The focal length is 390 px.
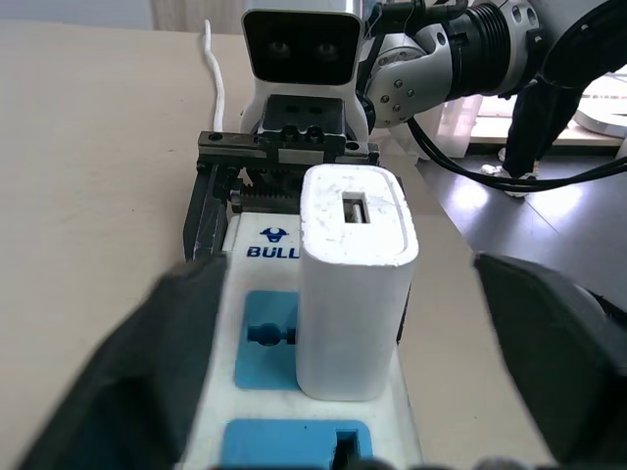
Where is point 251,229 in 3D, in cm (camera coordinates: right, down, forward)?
(-2.4, -0.3, 15.3)

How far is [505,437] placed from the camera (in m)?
0.135

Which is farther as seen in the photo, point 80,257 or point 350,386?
point 80,257

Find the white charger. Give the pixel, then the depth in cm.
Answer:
(353,284), 8.1 cm

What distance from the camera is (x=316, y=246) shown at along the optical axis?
82 millimetres

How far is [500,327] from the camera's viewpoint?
0.301 ft

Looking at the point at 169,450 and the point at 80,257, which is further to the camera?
the point at 80,257

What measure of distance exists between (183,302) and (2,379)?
0.359 feet

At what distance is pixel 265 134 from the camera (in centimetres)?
16.0

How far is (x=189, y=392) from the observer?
8.1 cm

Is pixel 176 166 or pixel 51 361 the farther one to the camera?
pixel 176 166

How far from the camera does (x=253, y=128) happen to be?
0.194m

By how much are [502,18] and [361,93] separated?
10.0 centimetres

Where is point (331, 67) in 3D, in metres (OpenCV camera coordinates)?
(0.007, -0.069, 0.156)

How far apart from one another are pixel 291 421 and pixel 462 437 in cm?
7.4

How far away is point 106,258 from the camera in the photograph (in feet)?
0.612

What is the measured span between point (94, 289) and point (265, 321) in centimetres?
9.9

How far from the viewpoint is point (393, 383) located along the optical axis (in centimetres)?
10.9
